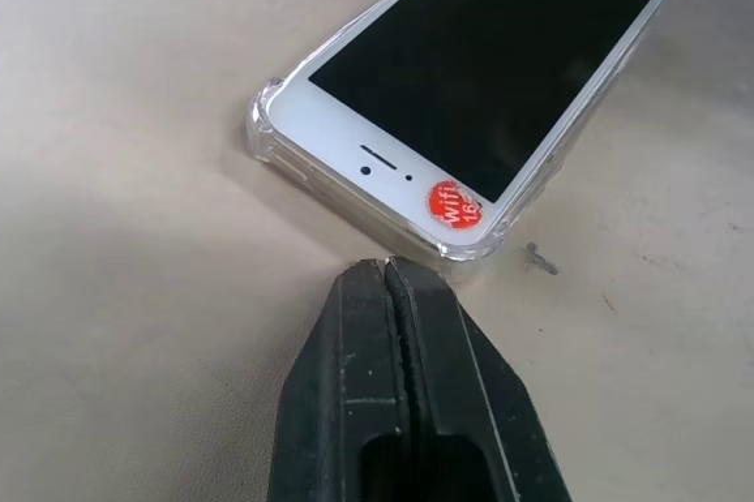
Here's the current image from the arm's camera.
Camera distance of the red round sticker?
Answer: 10.6 centimetres
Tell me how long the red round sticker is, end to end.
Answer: 1.1 centimetres
